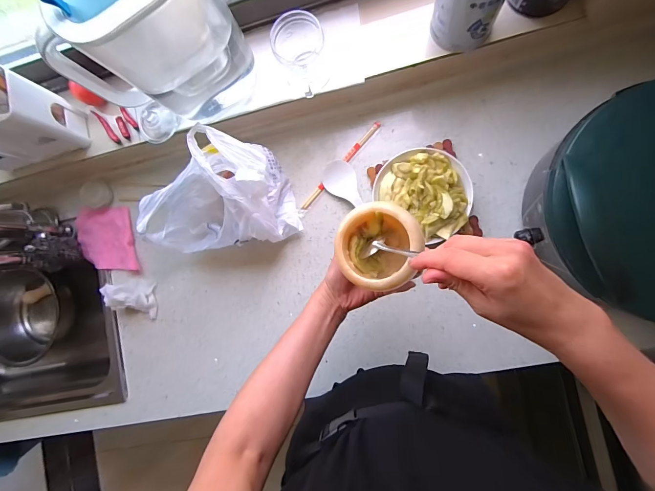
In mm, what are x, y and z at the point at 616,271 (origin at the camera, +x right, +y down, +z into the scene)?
(368, 33, 415)

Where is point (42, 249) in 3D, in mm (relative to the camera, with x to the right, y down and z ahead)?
(-614, 8, 703)

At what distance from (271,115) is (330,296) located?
0.39 metres

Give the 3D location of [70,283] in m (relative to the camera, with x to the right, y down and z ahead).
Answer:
(-0.756, 0.113, 0.960)

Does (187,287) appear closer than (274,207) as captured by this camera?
No

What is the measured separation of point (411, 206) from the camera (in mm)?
604

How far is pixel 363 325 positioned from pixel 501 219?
1.076ft

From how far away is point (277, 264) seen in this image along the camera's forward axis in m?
0.68

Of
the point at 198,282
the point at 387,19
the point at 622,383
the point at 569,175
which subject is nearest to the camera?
the point at 622,383

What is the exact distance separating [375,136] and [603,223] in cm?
40.1

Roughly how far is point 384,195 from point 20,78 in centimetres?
65.2

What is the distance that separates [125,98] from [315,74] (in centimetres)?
31.4

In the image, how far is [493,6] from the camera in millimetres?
464

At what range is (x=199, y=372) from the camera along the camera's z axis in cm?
69.0

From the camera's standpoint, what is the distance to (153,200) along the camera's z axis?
58.7cm

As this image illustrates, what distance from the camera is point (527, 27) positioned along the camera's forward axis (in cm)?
53.0

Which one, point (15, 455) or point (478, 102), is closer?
point (478, 102)

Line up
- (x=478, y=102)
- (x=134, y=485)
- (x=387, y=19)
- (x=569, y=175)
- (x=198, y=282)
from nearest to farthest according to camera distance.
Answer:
(x=569, y=175) < (x=387, y=19) < (x=478, y=102) < (x=198, y=282) < (x=134, y=485)

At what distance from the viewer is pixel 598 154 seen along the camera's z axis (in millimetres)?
441

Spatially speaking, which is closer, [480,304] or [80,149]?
[480,304]

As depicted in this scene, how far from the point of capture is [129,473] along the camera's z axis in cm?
163.1

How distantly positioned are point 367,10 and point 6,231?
0.90 meters

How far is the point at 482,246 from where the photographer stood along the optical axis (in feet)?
0.86
